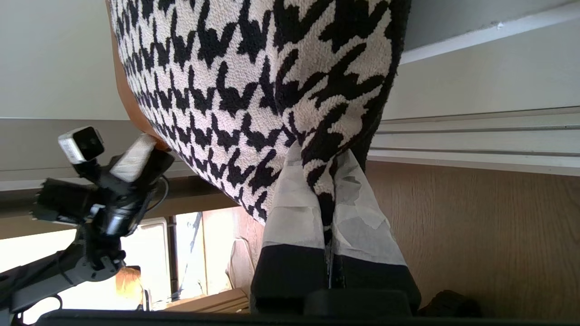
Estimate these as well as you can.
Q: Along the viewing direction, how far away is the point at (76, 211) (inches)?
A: Looks like 16.4 inches.
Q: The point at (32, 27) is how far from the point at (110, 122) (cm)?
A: My estimate is 18.4 centimetres.
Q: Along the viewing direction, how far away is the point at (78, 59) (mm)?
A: It's 503 millimetres away.
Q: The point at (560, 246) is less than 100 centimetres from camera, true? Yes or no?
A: yes
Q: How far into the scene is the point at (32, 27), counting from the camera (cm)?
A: 46.8 centimetres, roughly.
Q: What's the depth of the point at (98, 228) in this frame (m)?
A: Maybe 0.448 metres.
